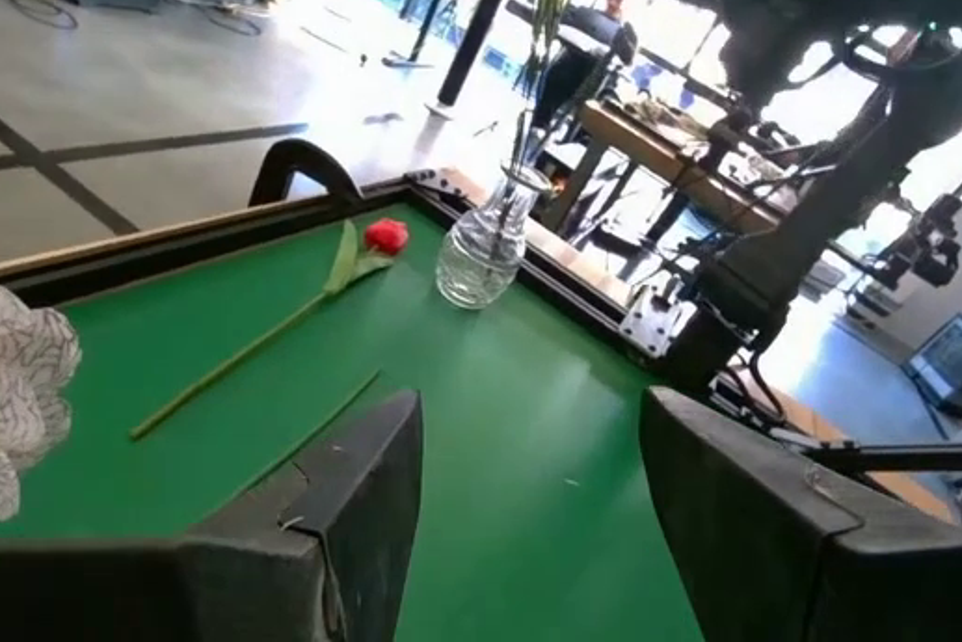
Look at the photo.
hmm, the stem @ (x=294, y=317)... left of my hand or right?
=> left
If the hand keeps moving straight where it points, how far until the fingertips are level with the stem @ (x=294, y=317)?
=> 313 millimeters
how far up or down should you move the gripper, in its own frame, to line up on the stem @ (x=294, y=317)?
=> down by 97 millimeters
